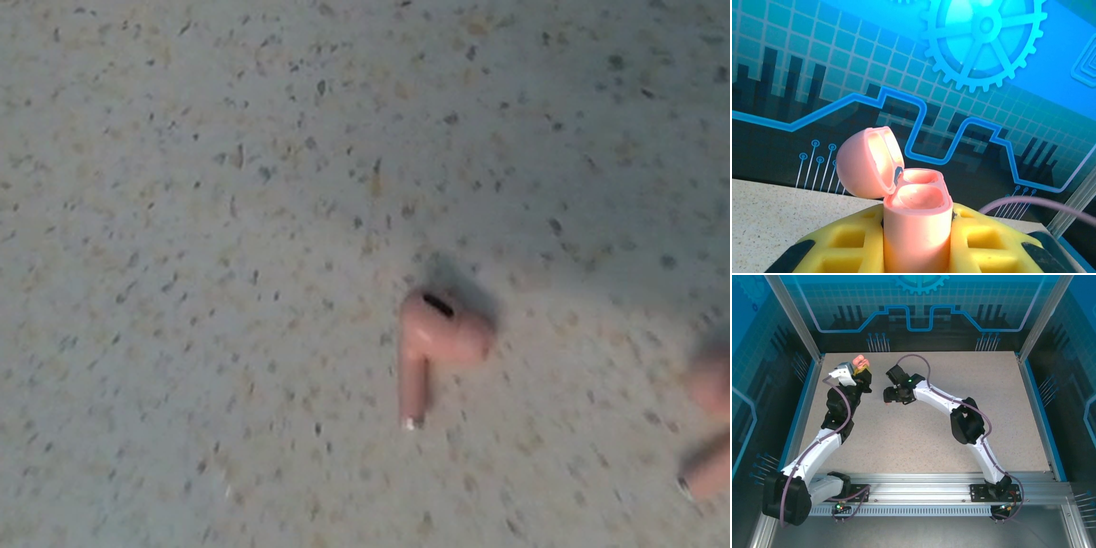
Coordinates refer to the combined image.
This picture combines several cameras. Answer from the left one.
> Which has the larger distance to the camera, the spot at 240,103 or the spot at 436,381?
The spot at 240,103.
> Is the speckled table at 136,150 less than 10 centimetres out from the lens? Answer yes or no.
No.
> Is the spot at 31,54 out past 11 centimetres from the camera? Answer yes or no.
Yes.
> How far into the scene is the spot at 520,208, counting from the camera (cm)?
16.8 centimetres.
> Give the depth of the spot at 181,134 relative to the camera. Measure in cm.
21.1 centimetres.
